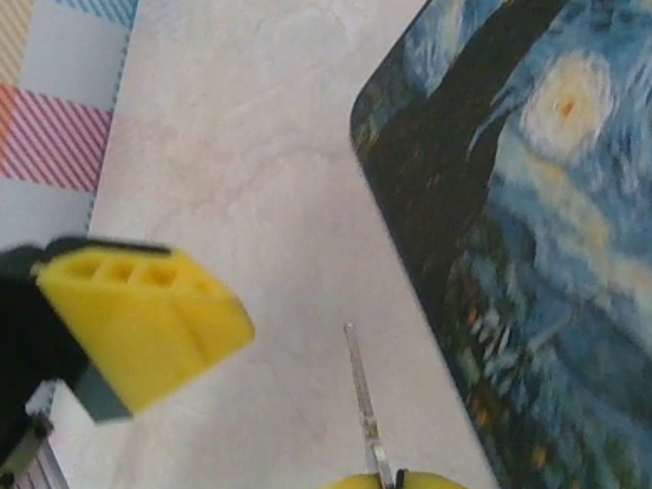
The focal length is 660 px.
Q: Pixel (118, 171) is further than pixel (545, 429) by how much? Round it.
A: approx. 0.48 m
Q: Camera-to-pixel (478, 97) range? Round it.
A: approx. 0.17 m
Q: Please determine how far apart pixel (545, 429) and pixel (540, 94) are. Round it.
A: approx. 0.08 m
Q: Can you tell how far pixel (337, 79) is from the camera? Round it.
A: approx. 0.35 m
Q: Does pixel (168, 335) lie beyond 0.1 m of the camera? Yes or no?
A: yes
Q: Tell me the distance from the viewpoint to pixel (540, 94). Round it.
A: approx. 0.15 m
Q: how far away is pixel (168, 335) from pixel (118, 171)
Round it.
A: approx. 0.45 m
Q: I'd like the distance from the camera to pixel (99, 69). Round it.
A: approx. 0.69 m
